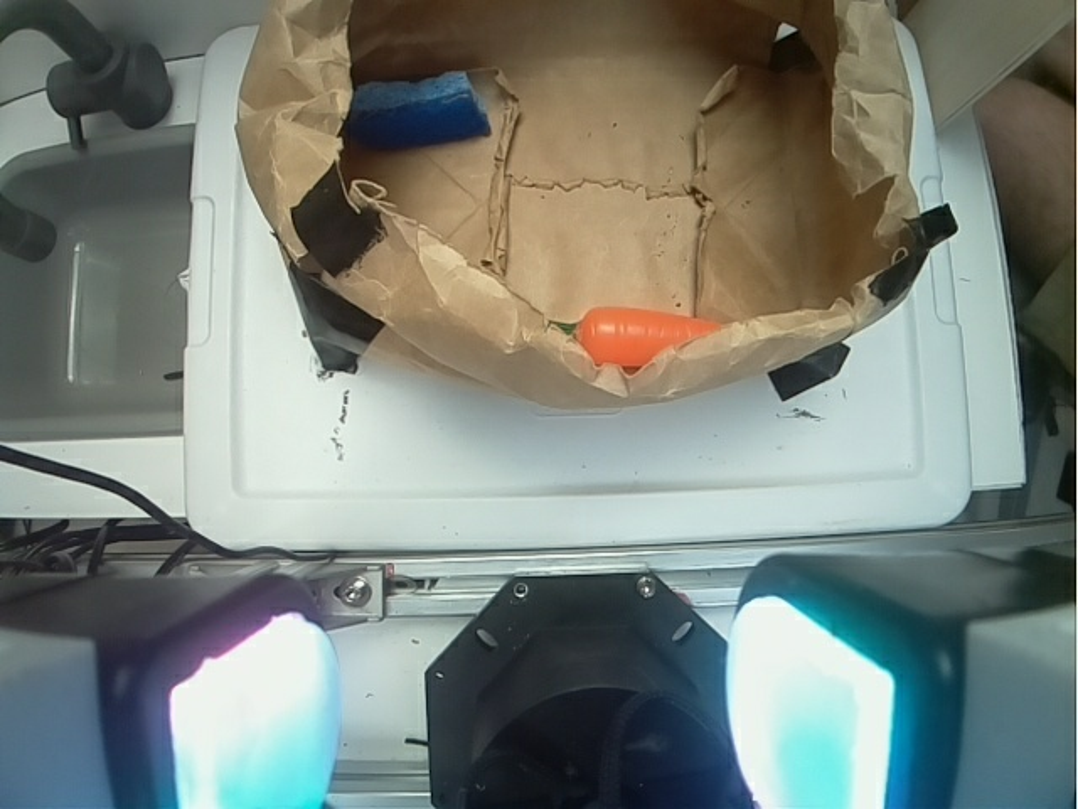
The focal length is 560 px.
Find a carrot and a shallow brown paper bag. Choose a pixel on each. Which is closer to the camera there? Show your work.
Carrot: at (640, 334), depth ≈ 26.4 cm
Shallow brown paper bag: at (440, 304), depth ≈ 16.9 cm
Depths: 16.9 < 26.4
Answer: shallow brown paper bag
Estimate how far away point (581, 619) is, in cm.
25.8
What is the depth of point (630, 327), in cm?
26.4
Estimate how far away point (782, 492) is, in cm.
27.5
